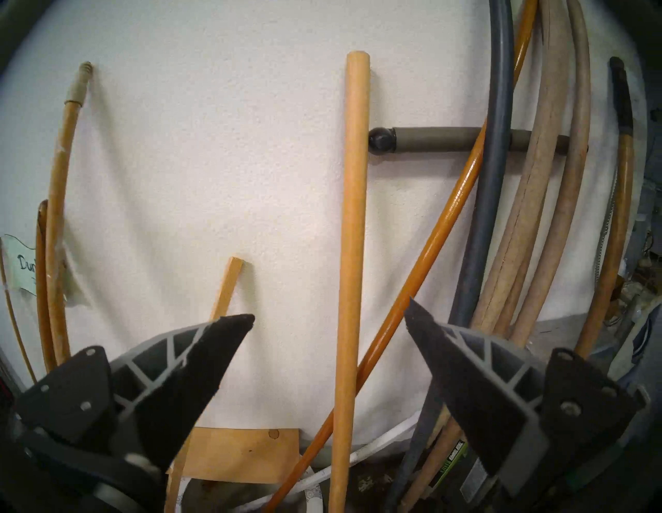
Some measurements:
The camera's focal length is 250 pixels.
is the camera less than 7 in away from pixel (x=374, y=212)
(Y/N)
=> N
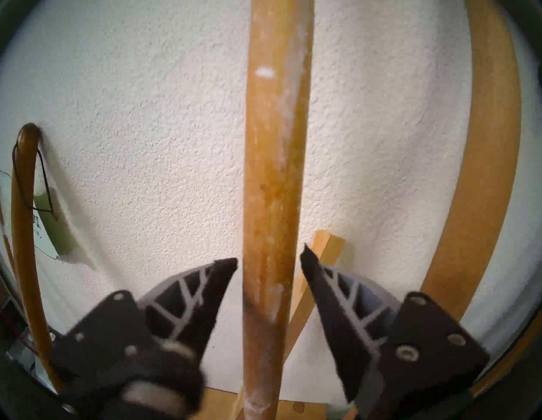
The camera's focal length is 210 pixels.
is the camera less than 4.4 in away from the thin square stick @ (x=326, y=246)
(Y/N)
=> N
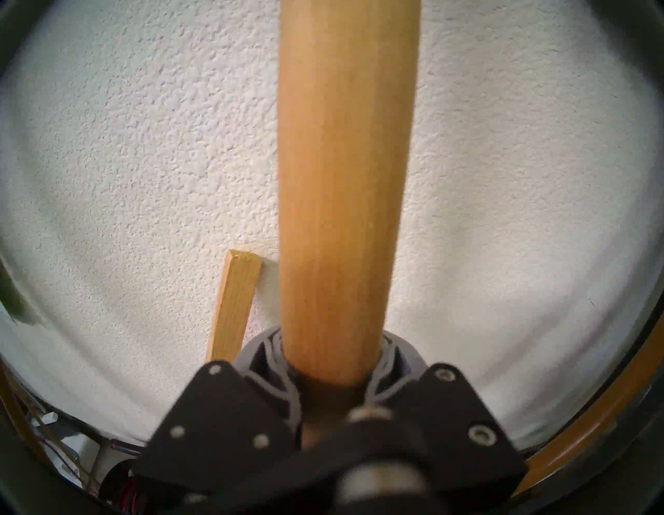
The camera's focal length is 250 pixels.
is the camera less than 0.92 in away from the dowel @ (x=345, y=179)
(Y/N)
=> N
